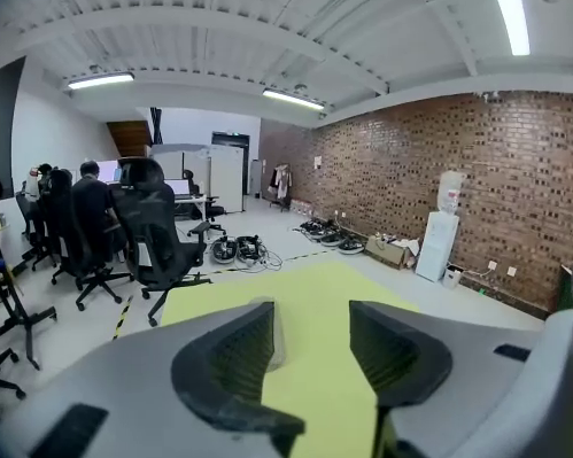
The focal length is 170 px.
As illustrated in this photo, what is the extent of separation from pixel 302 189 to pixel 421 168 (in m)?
3.218

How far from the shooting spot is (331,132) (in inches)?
137.93

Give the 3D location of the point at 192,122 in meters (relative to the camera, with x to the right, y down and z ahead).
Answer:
(-3.660, -3.955, 5.597)

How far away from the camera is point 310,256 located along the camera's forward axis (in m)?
2.339

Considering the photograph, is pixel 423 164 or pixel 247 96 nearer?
pixel 423 164

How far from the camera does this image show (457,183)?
1.364 meters

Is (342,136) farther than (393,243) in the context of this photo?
Yes

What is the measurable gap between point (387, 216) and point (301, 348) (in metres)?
2.752

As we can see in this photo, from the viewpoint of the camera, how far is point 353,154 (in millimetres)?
3019

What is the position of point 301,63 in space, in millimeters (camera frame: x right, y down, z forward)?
(149, -2537, 2019)

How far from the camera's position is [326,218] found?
3.903m

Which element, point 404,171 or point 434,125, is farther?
point 404,171

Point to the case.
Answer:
(276, 333)

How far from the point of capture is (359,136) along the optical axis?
2818mm

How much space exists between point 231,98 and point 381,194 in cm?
352.8

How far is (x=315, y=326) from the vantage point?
352 mm

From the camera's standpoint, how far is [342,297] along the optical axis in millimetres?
446

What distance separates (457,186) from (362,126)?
2.062 meters
